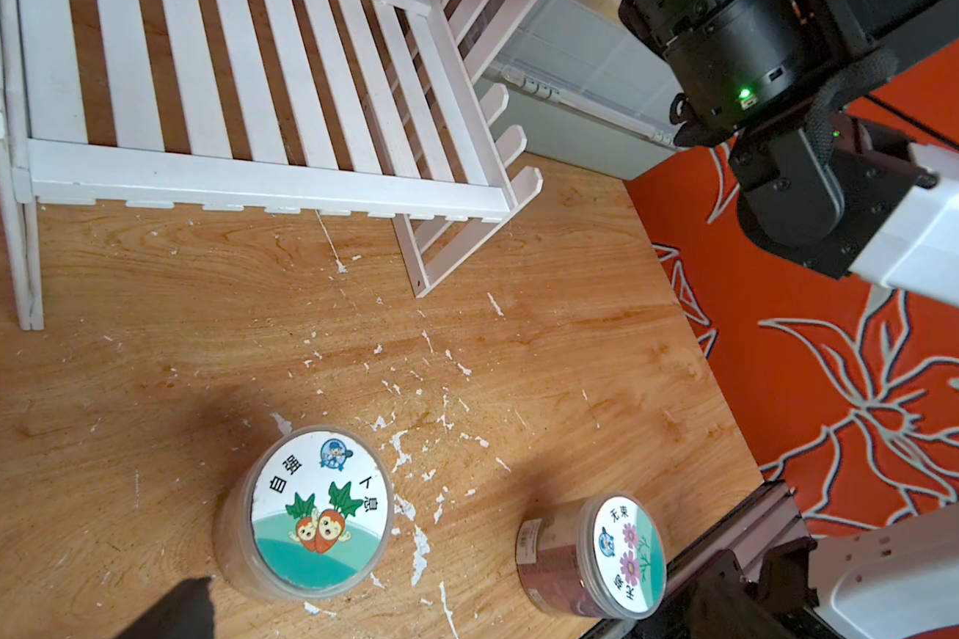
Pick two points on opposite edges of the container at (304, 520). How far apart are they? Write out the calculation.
Physical span ≈ 8.1 cm
Edges: (248, 472), (369, 573)
Span in the image = sqrt((369 - 248)^2 + (573 - 472)^2) = 158 px
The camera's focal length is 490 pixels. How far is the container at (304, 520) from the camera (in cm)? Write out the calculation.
Depth = focal length * physical span / span in the image = 490 * 8.1 / 158 = 25.1 cm
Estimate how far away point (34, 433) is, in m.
0.277
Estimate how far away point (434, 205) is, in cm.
32.0
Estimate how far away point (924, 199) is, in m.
0.226
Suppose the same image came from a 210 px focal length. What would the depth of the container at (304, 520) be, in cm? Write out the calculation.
Depth = focal length * physical span / span in the image = 210 * 8.1 / 158 = 10.8 cm
